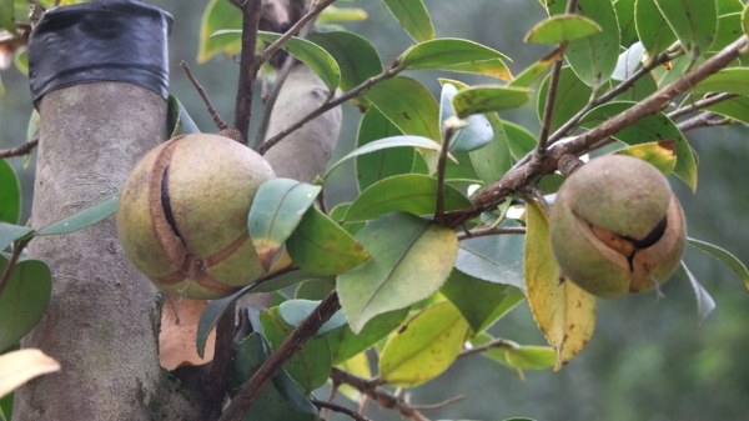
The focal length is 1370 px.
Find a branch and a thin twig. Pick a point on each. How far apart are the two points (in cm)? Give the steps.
Branch: at (592, 135), depth ≈ 47.6 cm
Thin twig: at (328, 108), depth ≈ 59.2 cm
Gap across the image ≈ 9.7 cm
Depth gap = 59.2 - 47.6 = 11.6 cm
Straight-line distance = √(gap across the image² + depth gap²) = √(9.7² + 11.6²) = 15.1 cm
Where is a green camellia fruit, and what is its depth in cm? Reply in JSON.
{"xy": [192, 215], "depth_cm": 47.5}
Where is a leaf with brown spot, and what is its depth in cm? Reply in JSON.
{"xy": [554, 294], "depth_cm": 51.5}
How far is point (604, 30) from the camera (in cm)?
54.1
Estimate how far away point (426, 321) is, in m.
0.674
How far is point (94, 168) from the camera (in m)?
0.593
